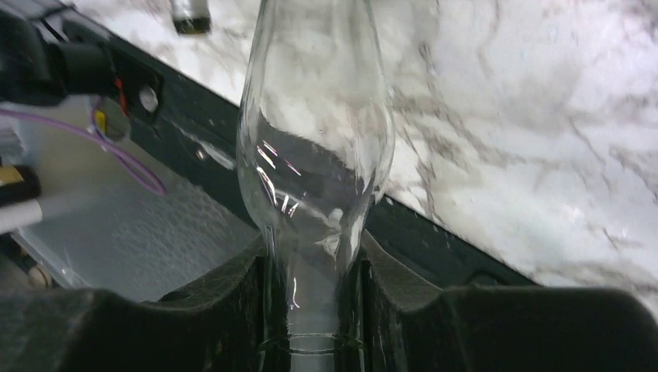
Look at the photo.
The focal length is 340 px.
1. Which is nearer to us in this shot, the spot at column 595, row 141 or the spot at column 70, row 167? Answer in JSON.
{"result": "spot at column 595, row 141"}
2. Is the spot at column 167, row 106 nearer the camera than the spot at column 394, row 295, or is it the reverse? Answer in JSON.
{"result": "spot at column 394, row 295"}
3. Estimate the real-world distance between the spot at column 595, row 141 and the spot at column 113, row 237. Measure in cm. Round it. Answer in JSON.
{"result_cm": 66}
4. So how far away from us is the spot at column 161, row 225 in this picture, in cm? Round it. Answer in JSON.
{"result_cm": 49}
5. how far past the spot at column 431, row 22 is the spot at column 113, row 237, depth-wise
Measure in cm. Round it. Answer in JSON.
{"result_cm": 31}
